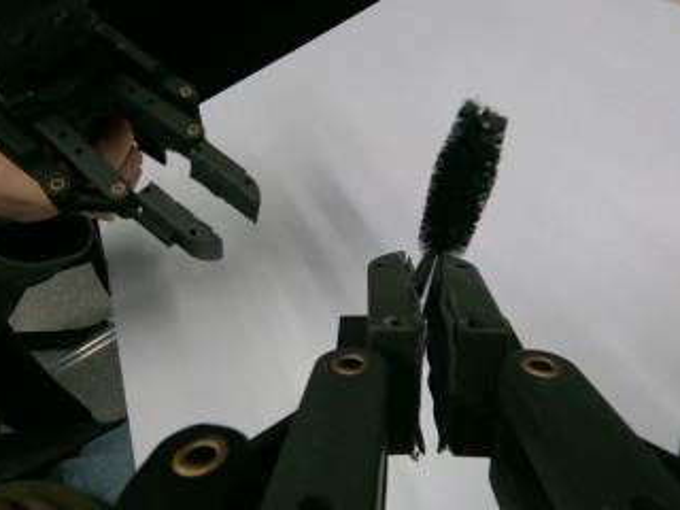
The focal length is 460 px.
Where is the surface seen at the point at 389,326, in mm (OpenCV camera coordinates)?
(9, 12, 78)

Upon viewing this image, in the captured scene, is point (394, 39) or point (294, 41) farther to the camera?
point (294, 41)

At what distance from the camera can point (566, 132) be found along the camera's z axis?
1.004 feet

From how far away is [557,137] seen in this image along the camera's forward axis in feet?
1.009

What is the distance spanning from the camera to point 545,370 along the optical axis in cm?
7.0

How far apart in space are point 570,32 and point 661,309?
26.2cm

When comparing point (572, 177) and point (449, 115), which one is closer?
point (572, 177)

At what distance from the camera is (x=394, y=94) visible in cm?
40.5

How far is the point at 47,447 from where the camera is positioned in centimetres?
44.1

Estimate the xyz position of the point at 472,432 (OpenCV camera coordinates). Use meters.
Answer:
(0.023, 0.030, 0.077)

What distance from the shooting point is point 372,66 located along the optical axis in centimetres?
44.3

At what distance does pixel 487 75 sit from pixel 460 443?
1.188ft

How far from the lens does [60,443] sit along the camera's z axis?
0.449m

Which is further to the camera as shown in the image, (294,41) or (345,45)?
(294,41)

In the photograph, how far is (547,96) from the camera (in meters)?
0.334

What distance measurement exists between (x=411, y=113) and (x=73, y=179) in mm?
260

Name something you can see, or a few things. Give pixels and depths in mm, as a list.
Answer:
- thin black brush (462,181): 94 mm

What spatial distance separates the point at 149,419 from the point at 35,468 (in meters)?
0.200
